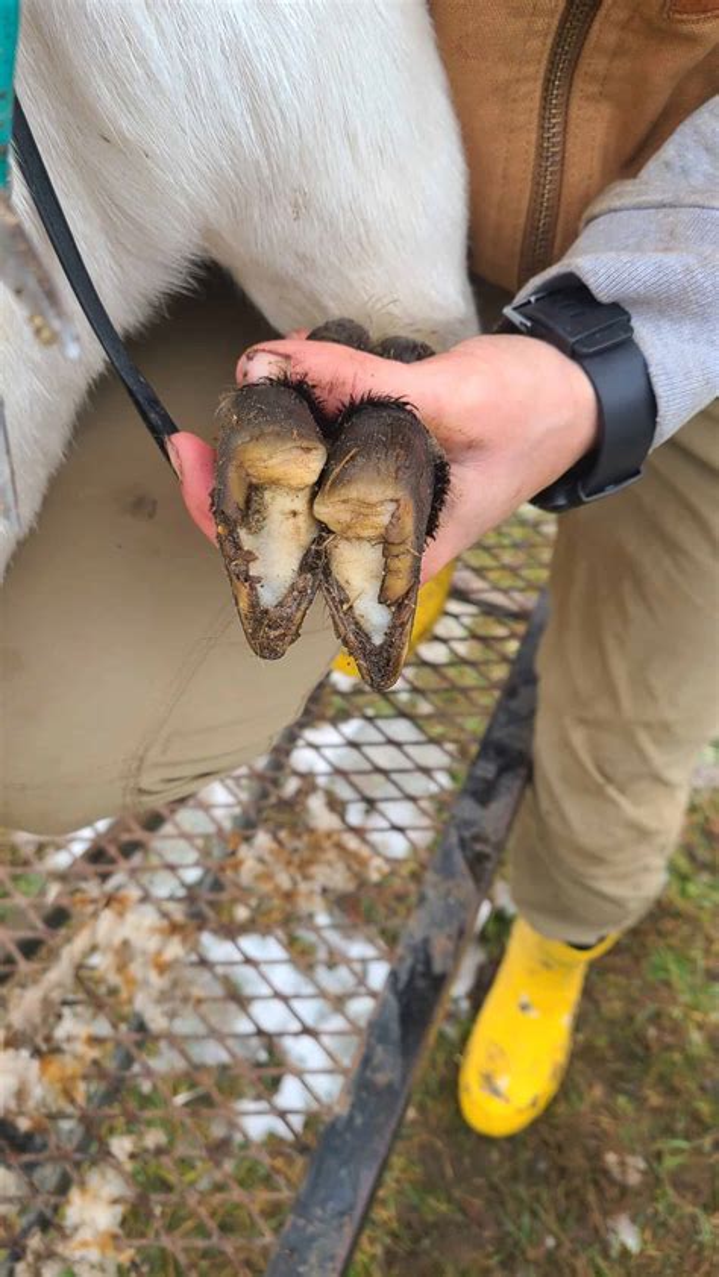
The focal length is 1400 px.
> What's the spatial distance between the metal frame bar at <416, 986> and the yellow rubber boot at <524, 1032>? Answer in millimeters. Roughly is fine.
270 mm
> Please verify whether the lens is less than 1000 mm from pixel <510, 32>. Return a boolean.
true
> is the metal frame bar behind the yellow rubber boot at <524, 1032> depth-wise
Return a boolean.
false
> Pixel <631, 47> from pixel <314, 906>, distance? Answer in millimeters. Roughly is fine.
793 mm
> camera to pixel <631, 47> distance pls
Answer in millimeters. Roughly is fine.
609 mm
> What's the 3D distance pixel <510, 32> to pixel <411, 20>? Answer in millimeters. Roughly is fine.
47 mm
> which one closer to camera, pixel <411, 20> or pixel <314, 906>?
pixel <411, 20>
